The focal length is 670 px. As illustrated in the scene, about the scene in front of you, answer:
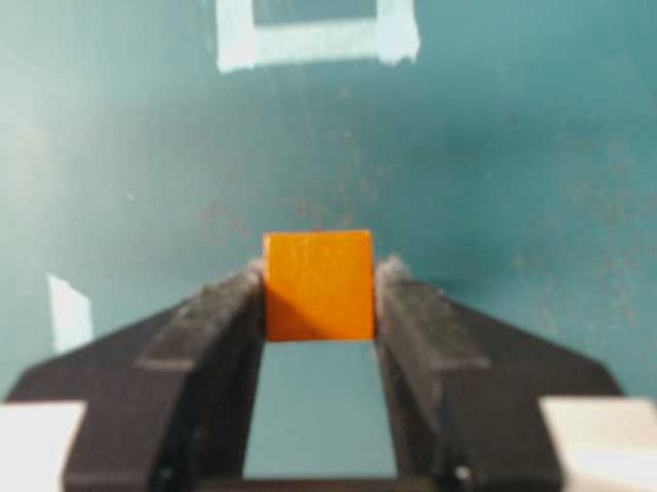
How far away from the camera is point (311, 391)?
0.686 feet

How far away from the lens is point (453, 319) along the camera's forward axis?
11.0cm

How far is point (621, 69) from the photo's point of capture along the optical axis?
0.681 feet

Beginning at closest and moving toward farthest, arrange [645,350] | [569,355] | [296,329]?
[569,355]
[296,329]
[645,350]

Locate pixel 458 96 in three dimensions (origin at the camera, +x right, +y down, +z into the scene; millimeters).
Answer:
(42, -50, 210)

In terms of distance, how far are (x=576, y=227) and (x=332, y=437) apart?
0.329 feet

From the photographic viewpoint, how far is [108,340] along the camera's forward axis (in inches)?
3.91

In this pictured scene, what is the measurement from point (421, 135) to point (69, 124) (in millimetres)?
113

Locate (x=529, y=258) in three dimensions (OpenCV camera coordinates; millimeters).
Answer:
(64, 1, 207)

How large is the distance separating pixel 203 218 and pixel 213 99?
3.8 centimetres

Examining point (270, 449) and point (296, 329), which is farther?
point (270, 449)

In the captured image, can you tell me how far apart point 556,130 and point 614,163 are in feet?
0.067

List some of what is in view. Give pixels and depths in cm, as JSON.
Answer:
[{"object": "block", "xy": [318, 286], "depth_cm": 14.5}]

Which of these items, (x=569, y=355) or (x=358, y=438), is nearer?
(x=569, y=355)

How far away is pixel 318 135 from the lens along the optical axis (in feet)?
0.694

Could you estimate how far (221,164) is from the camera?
0.213 metres

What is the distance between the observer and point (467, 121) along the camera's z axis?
8.24 inches

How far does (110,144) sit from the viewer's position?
215mm
